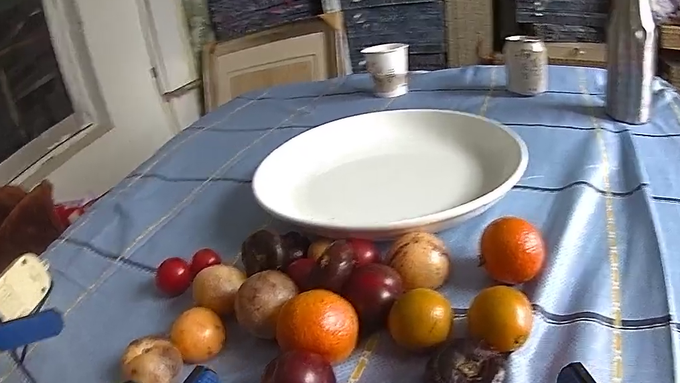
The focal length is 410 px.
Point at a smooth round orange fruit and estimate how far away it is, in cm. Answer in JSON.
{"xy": [319, 322], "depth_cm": 21.7}
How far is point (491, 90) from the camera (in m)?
0.631
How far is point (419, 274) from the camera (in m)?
0.267
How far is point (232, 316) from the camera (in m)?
0.279
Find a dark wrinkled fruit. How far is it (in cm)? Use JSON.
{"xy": [464, 377], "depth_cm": 20.0}
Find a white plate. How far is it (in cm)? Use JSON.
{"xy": [382, 174], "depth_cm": 41.0}
